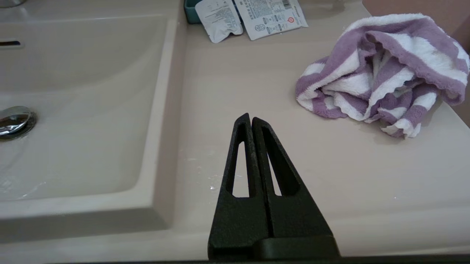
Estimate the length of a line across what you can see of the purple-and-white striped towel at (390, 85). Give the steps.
Real size ≈ 13.2 cm
Opposite edges: (341, 35), (422, 118)
Size in pixels = √((422 - 341)² + (118 - 35)²) = 116 px
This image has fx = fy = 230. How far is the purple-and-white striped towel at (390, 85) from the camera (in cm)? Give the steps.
Distance from the camera = focal length × real size / size in pixels = 230 × 13.2 / 116 = 26.2 cm
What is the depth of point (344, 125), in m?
0.293
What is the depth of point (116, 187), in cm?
27.8
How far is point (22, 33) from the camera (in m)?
0.366
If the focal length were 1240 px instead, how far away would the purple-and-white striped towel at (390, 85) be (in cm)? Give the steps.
Distance from the camera = focal length × real size / size in pixels = 1240 × 13.2 / 116 = 141.1 cm
